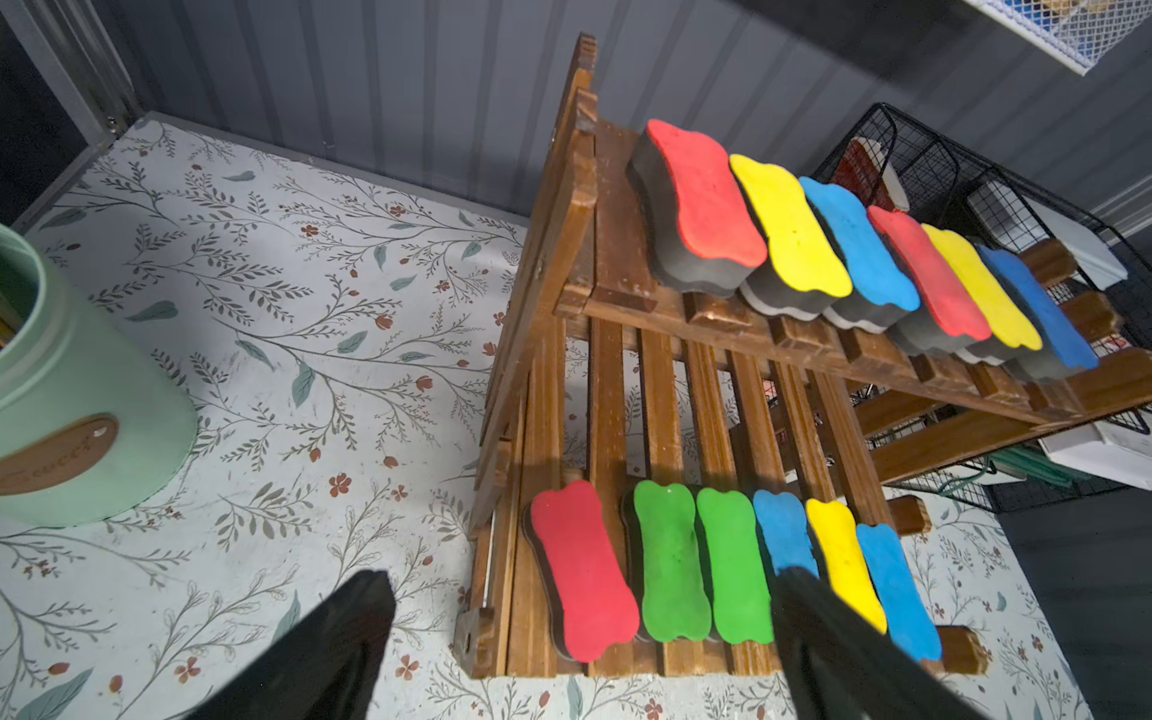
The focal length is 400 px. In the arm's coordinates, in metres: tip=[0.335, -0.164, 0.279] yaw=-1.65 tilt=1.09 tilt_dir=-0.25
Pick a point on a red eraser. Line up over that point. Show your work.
Red eraser: pixel (602, 613)
Going straight down, the gripper lands at: (501, 617)
Error right in the picture ~ 0.043 m
Error up in the picture ~ 0.001 m
Picture right, in the arm's axes = (cos(yaw), sin(yaw)) = (cos(-1.65), sin(-1.65)) = (-0.079, -0.997)
Picture up, in the arm's axes = (-sin(yaw), cos(yaw)) = (0.997, -0.079)
Move = error right * picture right + error up * picture up = 0.043 * (-0.079, -0.997) + 0.001 * (0.997, -0.079) = (-0.002, -0.043) m
Target = tip + move = (0.335, -0.164) + (-0.002, -0.043) = (0.333, -0.207) m
Distance to move = sqrt((-0.002)**2 + (-0.043)**2) = 0.043 m
Lined up to begin with (within 0.02 m)? 0.043 >= 0.02, so no
